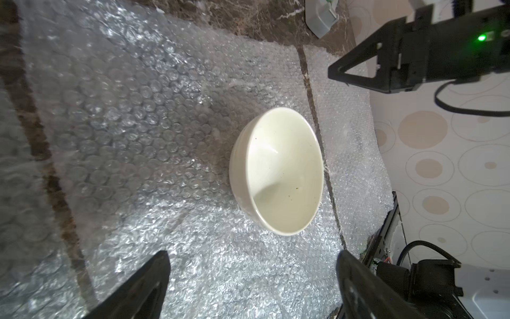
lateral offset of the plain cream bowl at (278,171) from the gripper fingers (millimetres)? right: 34 millimetres
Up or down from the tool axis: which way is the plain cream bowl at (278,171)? down
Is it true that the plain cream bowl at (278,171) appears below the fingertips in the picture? no
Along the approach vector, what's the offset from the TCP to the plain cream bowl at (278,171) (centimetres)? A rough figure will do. 14 centimetres
